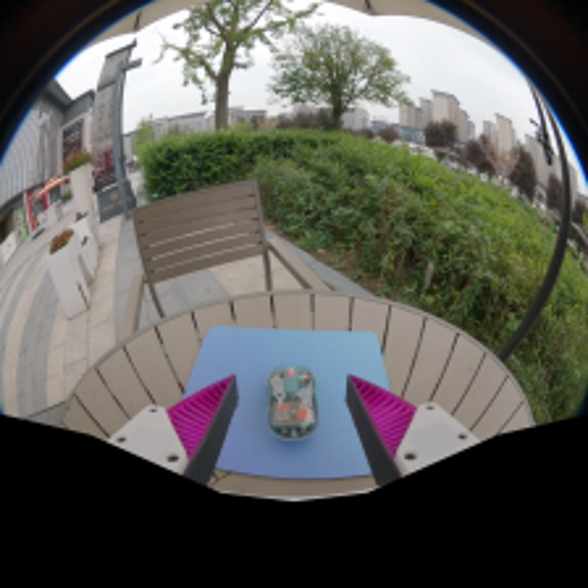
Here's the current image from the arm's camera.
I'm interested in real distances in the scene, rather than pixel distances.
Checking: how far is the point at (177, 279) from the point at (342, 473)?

Roughly 185.1 cm

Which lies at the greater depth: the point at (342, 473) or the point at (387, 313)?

The point at (387, 313)

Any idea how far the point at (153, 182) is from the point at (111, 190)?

Roughly 219.8 cm

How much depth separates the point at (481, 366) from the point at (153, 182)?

Roughly 202.1 cm

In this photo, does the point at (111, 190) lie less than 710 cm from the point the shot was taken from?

Yep

